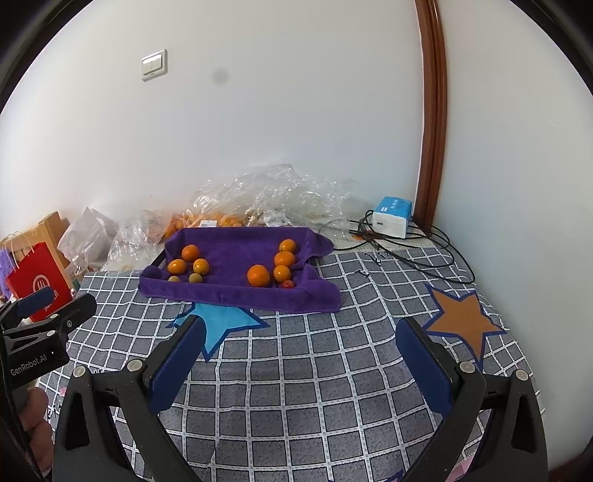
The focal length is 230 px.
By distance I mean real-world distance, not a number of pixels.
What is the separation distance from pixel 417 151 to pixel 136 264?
833 mm

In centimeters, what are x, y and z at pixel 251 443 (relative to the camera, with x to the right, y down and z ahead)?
(-5.4, 21.1, 18.2)

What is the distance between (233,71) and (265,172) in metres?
0.310

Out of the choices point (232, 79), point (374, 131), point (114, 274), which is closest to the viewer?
point (114, 274)

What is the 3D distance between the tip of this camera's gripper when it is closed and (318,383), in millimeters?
174

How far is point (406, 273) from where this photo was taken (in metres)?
0.420

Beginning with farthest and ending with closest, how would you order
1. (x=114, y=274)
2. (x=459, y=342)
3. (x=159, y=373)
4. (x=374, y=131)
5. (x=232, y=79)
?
(x=374, y=131) > (x=232, y=79) > (x=114, y=274) > (x=459, y=342) > (x=159, y=373)

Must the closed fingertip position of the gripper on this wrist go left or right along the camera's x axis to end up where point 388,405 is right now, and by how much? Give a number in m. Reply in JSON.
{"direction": "right", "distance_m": 0.102}

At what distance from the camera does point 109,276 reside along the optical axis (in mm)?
398

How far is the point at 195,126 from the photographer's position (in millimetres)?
513

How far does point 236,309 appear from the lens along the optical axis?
1.174ft

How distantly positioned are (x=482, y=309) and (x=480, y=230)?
21.2cm

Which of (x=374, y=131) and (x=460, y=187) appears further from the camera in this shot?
(x=374, y=131)

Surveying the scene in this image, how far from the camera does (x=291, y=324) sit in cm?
33.4

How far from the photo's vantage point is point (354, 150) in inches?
22.97

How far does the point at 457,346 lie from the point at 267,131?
2.076 feet

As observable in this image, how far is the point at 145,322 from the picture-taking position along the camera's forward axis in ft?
1.052

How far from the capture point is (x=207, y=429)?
18.9 cm

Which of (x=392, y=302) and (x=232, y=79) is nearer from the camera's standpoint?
(x=392, y=302)

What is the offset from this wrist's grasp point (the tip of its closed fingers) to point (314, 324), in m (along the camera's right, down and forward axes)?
(0.018, 0.072, 0.201)

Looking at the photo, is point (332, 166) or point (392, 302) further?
point (332, 166)

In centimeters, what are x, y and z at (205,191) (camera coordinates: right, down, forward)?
(-25.4, -16.1, 55.7)

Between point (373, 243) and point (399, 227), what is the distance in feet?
0.279

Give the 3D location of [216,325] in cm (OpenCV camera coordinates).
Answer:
(-13.4, 11.5, 33.0)

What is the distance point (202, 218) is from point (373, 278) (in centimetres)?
44.9

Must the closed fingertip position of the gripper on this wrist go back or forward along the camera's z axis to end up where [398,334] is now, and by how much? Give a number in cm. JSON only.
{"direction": "back", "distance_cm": 2.5}

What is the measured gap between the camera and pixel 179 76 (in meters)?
0.420
